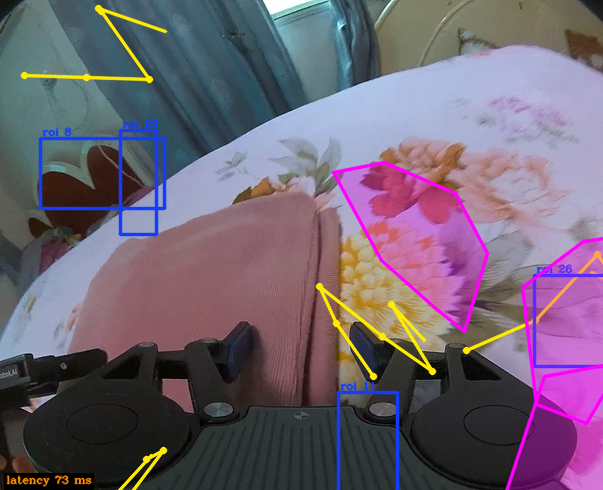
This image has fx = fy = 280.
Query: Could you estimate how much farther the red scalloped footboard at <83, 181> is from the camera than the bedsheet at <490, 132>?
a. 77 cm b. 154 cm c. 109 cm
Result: c. 109 cm
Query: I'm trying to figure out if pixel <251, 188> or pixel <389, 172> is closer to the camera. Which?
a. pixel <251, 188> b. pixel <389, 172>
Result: b. pixel <389, 172>
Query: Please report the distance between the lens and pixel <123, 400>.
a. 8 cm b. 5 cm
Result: b. 5 cm
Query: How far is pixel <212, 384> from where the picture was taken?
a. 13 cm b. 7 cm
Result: b. 7 cm
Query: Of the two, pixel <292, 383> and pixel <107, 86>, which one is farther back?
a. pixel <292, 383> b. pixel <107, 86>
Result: b. pixel <107, 86>
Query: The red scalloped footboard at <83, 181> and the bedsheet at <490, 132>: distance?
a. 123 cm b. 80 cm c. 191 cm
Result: c. 191 cm
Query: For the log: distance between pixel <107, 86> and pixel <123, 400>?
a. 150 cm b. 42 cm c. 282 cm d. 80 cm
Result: a. 150 cm
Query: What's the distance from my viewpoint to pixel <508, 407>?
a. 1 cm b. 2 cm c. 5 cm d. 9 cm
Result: c. 5 cm
